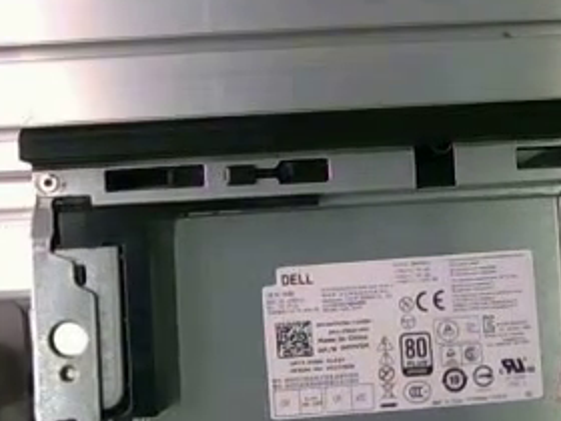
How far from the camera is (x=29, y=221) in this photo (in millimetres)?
386

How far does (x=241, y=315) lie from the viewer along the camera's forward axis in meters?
0.22

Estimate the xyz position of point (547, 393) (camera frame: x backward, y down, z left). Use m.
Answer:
(-0.218, 0.052, -0.076)

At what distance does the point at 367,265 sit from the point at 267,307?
0.03m

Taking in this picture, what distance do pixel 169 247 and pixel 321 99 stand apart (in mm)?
181

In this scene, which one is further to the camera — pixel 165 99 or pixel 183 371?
pixel 165 99

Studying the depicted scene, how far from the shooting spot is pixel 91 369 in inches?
8.22

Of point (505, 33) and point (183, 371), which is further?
point (505, 33)

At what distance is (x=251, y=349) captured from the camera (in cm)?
22.2

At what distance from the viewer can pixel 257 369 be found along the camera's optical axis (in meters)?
0.22

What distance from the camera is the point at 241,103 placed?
387mm

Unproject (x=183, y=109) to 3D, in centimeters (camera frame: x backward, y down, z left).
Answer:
(-38.7, -4.9, 4.6)

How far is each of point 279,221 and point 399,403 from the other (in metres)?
0.06

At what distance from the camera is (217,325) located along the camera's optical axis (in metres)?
0.22

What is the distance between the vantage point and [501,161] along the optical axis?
0.21 metres

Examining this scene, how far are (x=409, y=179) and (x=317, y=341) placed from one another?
0.05m

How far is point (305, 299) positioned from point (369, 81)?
0.618ft

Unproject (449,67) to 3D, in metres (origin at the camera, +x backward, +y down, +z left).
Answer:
(-0.385, -0.070, -0.083)

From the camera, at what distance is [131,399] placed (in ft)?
0.69

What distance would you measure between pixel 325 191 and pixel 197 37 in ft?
0.65
